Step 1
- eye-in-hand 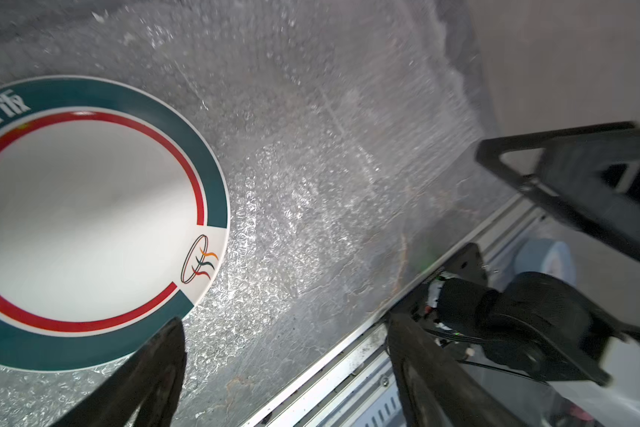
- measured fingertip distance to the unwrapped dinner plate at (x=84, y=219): 198 mm
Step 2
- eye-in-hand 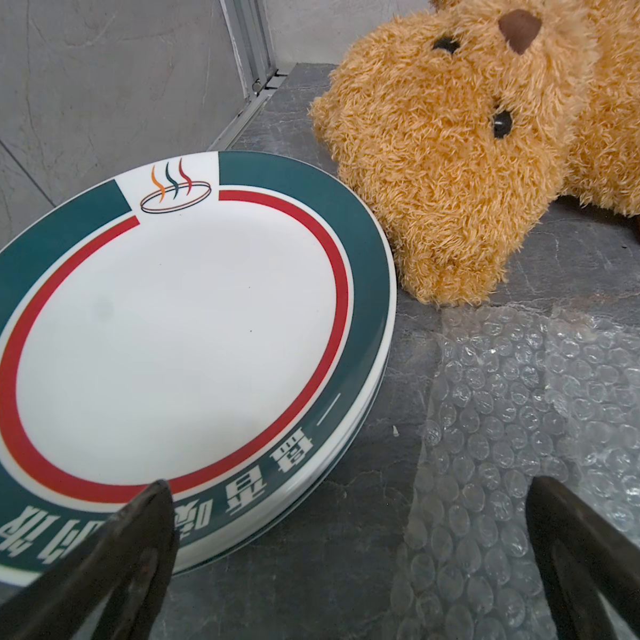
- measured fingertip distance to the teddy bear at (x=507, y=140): 150 mm
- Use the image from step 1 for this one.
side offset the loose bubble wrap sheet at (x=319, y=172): Right 35 mm
